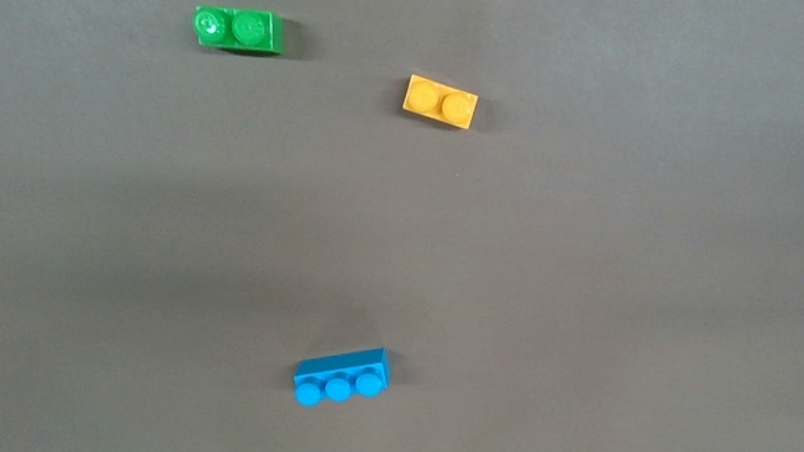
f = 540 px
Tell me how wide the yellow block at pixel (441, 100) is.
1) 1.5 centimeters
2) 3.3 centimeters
2
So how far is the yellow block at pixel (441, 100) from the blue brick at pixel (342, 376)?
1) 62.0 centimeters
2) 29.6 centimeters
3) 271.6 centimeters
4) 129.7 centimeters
2
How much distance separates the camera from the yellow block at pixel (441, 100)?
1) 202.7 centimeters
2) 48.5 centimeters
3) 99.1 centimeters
2
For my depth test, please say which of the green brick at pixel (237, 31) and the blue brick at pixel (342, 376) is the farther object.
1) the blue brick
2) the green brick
1
